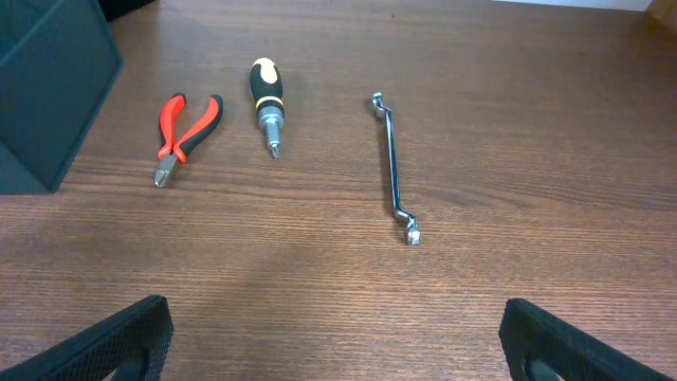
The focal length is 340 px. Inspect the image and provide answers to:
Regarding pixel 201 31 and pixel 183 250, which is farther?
pixel 201 31

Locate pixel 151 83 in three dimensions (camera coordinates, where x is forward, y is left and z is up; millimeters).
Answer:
(347, 187, 108)

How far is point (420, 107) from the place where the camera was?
354 millimetres

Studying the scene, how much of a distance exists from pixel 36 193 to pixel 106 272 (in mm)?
94

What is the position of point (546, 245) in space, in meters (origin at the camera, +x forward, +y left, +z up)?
(0.258, -0.160, -0.042)

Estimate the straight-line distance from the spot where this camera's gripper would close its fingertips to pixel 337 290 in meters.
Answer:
0.13

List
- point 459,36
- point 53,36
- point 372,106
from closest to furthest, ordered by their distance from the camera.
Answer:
point 53,36, point 372,106, point 459,36

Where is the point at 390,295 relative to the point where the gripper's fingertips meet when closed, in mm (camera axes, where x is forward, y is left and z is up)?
(129, -36, -35)

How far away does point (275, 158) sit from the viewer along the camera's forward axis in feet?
0.96

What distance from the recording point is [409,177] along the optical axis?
0.954ft

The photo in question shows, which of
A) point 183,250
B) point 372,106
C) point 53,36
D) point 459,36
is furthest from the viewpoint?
point 459,36

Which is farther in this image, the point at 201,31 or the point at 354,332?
the point at 201,31

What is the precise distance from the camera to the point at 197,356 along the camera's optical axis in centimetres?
19.2

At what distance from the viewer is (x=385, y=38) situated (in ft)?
1.46

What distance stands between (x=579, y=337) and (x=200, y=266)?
21.1 cm

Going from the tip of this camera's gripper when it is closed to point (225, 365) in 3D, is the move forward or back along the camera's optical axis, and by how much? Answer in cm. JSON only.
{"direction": "forward", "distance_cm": 9.5}

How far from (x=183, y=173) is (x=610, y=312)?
0.33 meters

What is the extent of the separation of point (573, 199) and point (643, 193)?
7.2 cm

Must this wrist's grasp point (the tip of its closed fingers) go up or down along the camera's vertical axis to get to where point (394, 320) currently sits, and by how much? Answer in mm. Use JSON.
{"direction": "down", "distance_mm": 47}

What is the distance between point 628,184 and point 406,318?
25.4cm

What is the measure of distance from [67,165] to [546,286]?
36.9 centimetres

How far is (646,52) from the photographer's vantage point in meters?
0.48

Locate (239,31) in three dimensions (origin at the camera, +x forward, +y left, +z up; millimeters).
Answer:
(427, 120, 198)

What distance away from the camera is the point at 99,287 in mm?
212

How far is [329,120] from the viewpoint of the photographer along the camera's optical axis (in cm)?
33.1

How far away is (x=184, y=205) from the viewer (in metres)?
0.26

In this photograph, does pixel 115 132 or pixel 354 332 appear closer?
pixel 354 332
